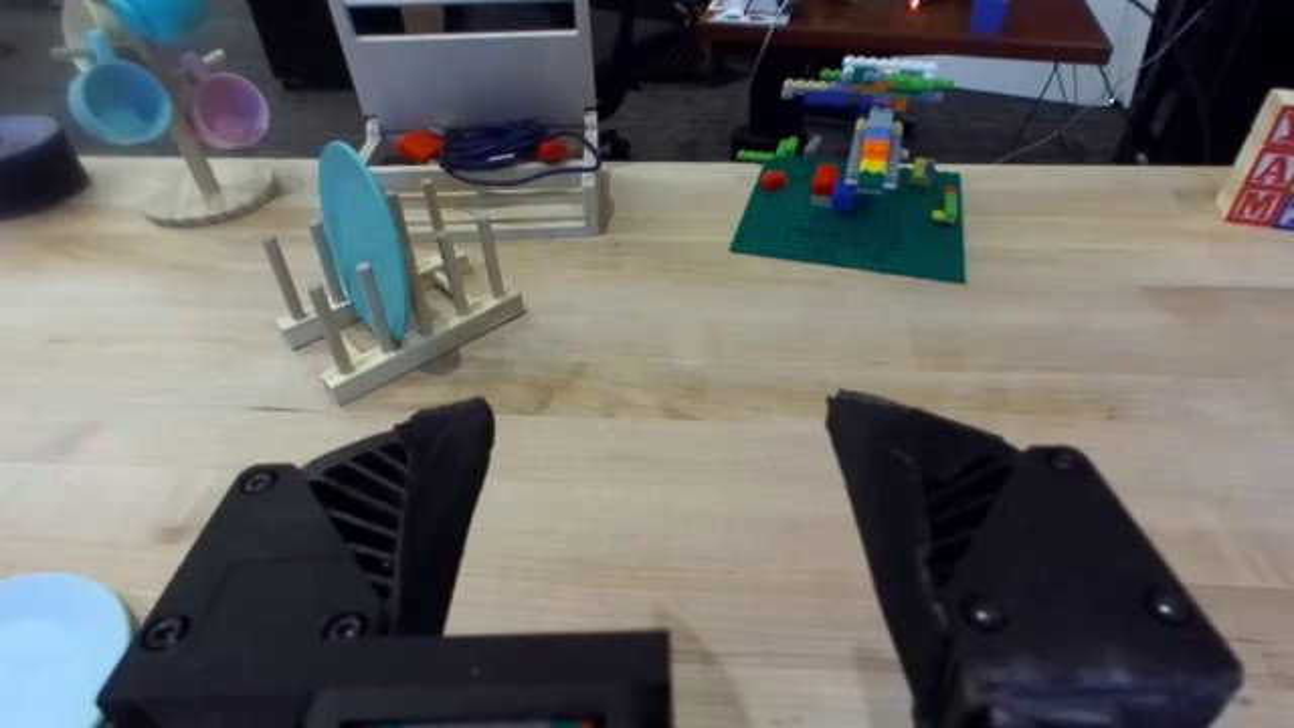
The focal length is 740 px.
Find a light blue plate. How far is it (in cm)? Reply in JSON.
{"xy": [352, 201], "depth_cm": 40.3}
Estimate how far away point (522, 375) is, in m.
0.432
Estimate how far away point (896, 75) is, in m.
0.513
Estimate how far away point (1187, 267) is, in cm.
50.6
